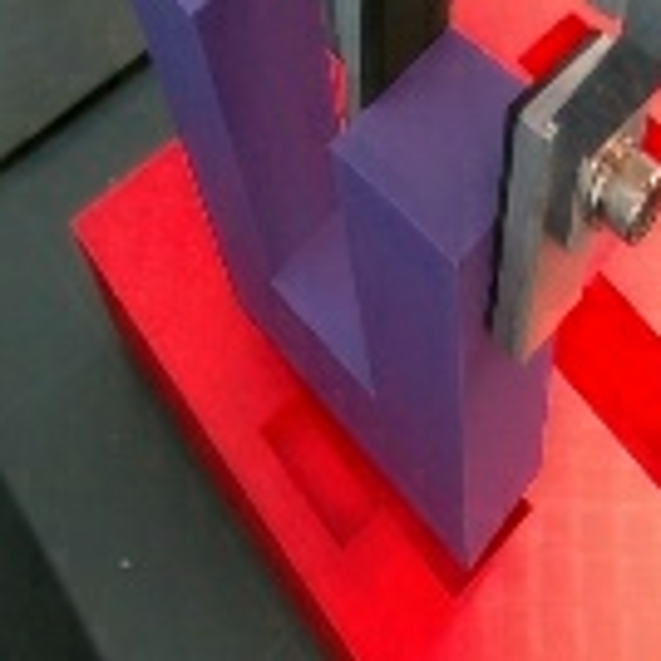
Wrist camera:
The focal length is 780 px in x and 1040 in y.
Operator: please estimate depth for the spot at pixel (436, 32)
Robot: 145 mm
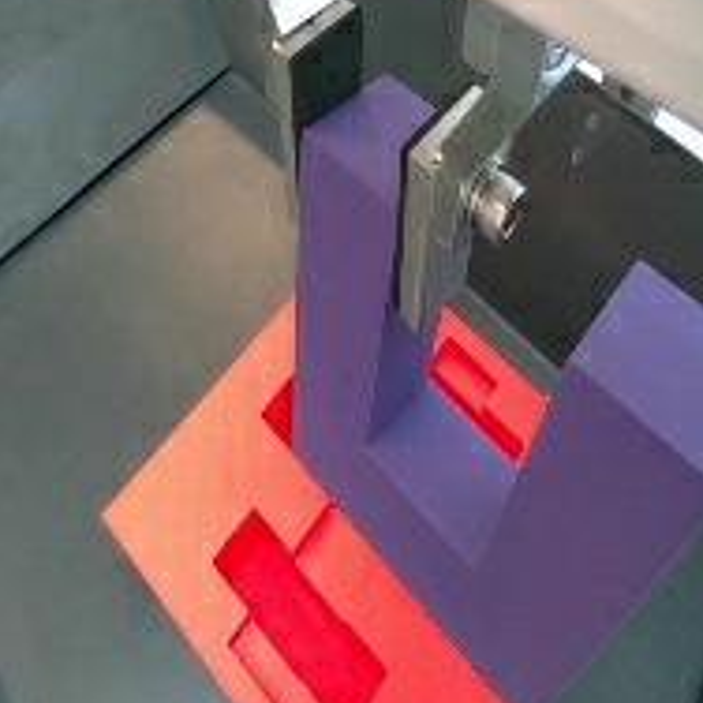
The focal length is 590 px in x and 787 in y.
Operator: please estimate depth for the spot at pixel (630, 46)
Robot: 68 mm
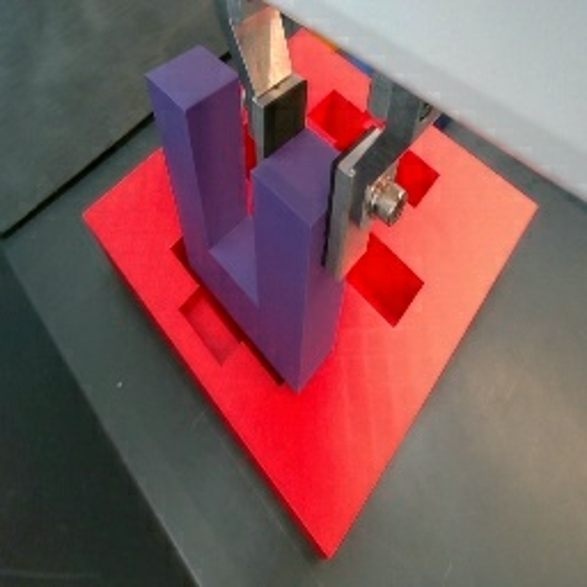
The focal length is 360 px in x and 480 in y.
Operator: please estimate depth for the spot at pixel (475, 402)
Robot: 253 mm
